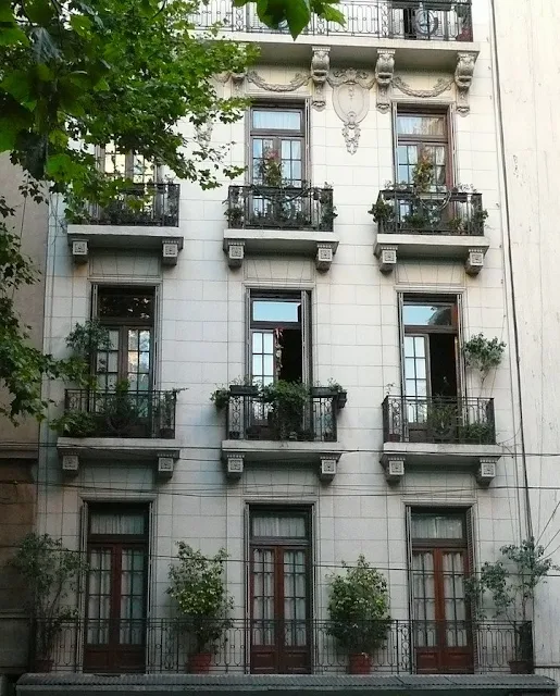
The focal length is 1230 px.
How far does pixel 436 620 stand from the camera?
1988 centimetres

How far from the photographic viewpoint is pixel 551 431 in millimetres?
20766

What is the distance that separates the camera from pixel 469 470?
2048 cm

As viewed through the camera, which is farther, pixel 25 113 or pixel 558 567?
pixel 558 567

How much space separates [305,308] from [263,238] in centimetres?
145

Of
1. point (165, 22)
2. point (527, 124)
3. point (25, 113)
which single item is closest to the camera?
point (25, 113)

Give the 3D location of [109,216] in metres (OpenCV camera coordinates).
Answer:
(-2.91, -2.23, 20.88)

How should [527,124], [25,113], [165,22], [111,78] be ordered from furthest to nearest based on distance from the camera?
[527,124]
[165,22]
[111,78]
[25,113]

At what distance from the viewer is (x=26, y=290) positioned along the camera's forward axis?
68.6ft

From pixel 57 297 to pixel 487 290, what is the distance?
7.46m

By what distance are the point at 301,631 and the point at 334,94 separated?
31.3 feet

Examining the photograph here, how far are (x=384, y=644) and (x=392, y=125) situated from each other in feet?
30.1

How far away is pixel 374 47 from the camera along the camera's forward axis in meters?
22.1

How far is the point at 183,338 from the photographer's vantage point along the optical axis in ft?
68.4

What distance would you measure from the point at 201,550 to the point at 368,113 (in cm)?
841

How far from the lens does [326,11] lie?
7516 millimetres

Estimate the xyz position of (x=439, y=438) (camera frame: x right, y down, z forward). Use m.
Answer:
(2.65, 1.50, 20.30)

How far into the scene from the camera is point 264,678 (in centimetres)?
1834

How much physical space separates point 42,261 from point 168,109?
4936mm

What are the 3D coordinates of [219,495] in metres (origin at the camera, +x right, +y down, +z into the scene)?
(-1.00, 2.42, 20.09)

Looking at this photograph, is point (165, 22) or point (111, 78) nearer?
point (111, 78)

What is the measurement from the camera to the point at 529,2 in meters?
23.0

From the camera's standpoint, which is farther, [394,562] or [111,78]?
[394,562]
